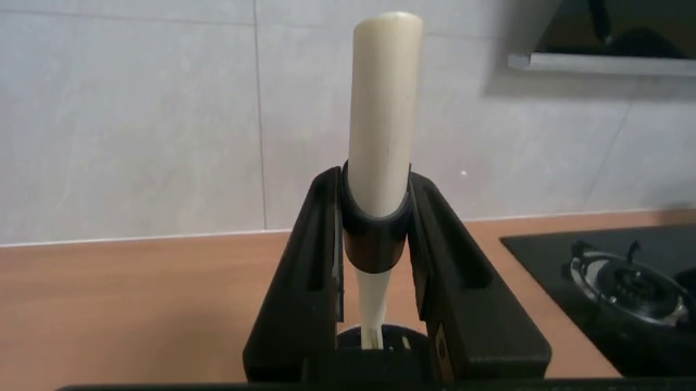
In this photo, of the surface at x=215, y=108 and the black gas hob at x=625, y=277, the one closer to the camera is the surface at x=215, y=108.
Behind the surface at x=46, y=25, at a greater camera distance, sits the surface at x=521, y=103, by 25 cm.
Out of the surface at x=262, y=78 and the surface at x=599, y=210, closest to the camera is the surface at x=262, y=78.
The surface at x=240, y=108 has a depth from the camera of 62 cm.
